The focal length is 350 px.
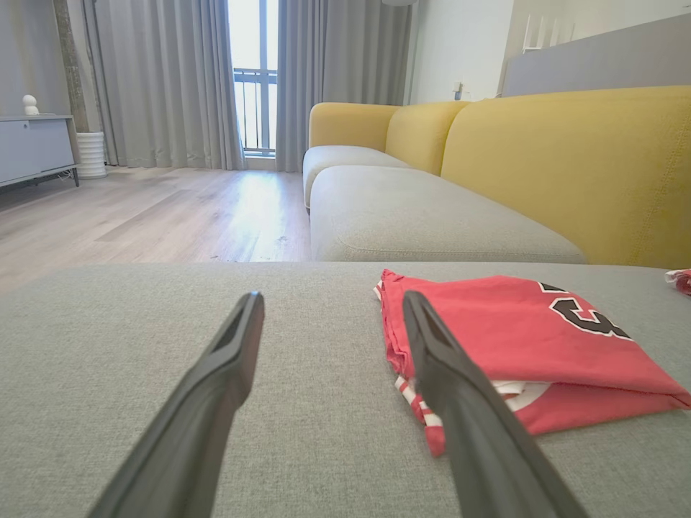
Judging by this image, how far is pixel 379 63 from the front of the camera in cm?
345.7

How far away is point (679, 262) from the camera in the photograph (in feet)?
2.323

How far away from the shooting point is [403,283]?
0.363 meters

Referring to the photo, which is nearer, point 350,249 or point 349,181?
point 350,249

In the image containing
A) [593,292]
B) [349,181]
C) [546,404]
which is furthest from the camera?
[349,181]

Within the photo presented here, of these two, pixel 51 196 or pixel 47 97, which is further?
pixel 47 97

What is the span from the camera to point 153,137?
11.315 feet

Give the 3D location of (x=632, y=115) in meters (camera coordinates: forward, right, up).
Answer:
(0.732, 0.587, 0.294)

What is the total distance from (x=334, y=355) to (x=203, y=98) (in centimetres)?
377.0

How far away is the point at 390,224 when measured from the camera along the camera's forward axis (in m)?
0.756

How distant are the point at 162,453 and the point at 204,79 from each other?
394.9 cm

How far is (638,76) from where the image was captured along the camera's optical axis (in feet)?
3.465

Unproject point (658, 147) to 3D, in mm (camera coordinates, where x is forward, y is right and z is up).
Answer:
(671, 589, 211)

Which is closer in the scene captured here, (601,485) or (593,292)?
(601,485)

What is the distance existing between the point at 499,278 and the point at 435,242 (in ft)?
1.238

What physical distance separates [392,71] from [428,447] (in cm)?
383.7

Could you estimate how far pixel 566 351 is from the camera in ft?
0.850

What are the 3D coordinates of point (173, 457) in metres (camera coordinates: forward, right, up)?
(0.058, -0.030, -0.035)

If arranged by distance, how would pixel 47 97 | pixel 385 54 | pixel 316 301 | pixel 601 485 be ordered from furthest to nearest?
pixel 385 54 → pixel 47 97 → pixel 316 301 → pixel 601 485

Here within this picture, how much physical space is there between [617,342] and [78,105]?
3587 mm

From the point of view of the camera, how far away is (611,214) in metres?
0.755

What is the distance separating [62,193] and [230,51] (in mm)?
1983

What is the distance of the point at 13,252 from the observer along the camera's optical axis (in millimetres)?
1358
